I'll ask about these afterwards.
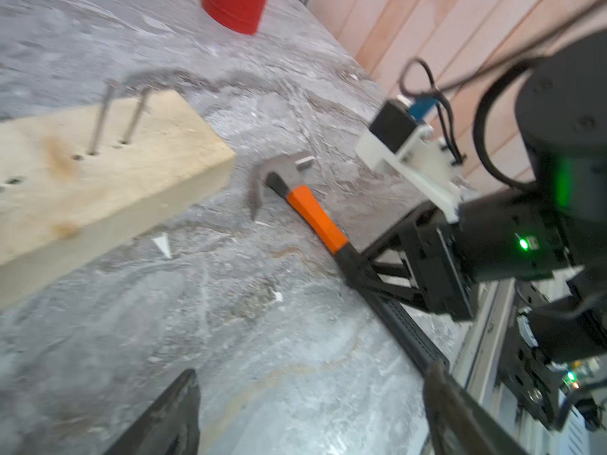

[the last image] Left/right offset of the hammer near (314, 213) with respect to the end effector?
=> It's 0.1 inches right.
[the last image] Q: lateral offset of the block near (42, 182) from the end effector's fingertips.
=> Around 5.8 inches left.
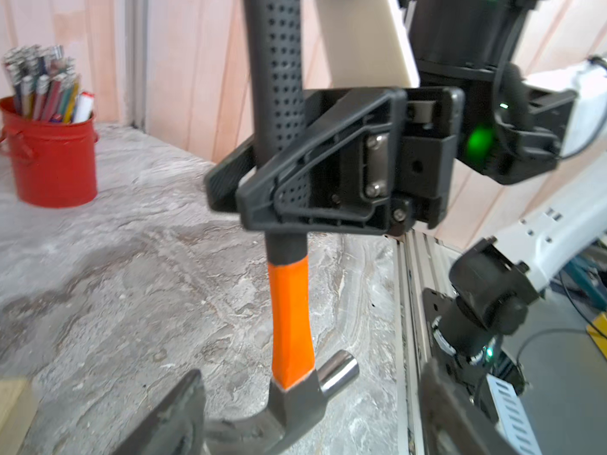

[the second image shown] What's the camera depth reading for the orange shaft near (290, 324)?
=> Depth: 5.3 inches.
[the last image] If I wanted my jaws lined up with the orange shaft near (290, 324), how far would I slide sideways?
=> About 0.4 inches left, I think.
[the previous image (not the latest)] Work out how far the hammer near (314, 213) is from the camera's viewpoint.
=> 11.0 inches.
